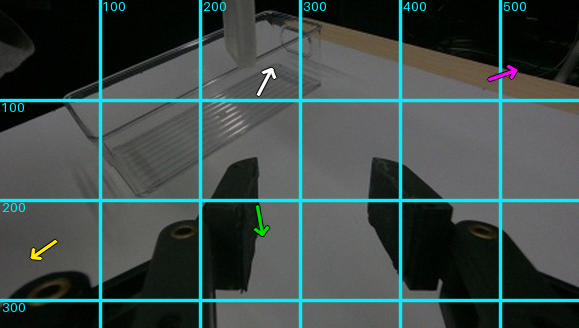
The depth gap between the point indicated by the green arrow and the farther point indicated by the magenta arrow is 47.6 inches.
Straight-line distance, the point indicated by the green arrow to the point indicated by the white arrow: 10.3 inches.
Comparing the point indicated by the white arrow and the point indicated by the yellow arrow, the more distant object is the point indicated by the white arrow.
